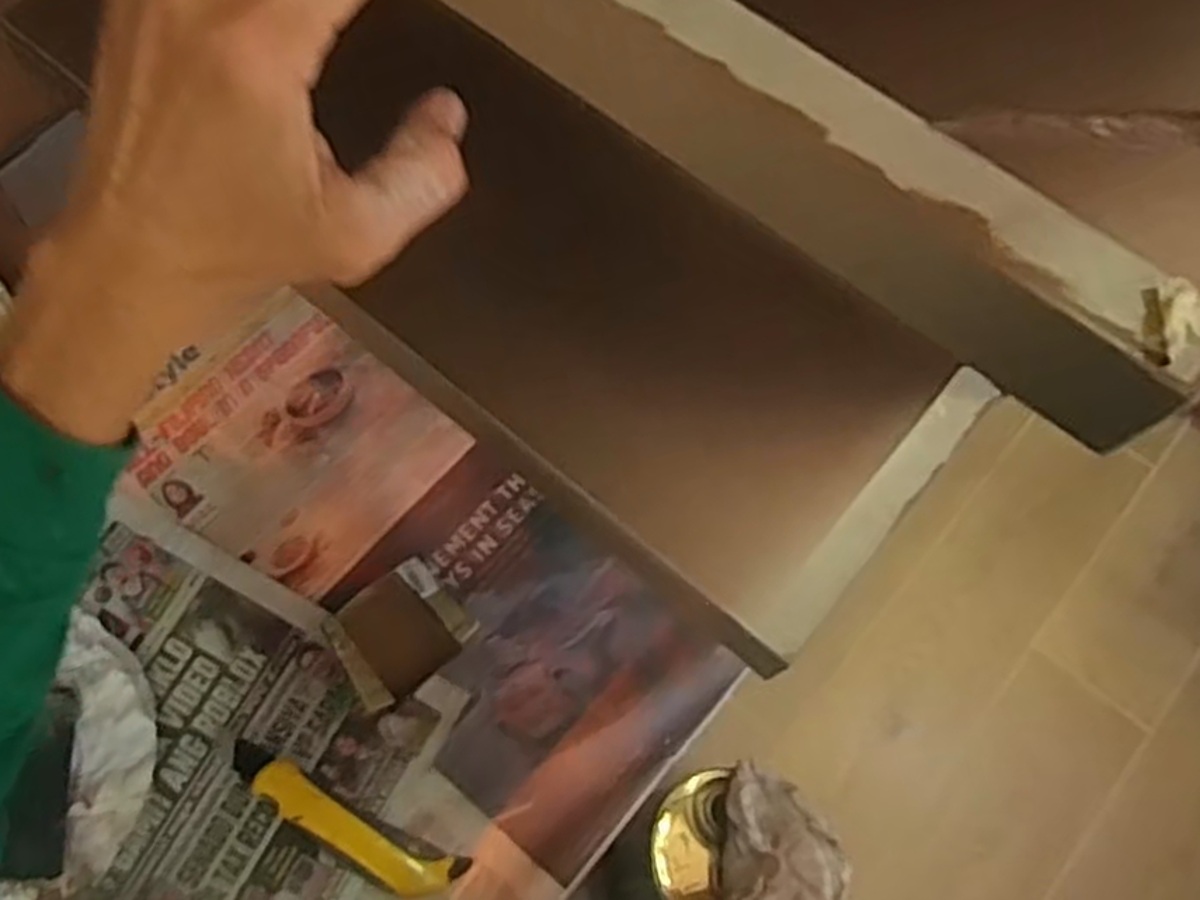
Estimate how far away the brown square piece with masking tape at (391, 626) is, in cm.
72.9
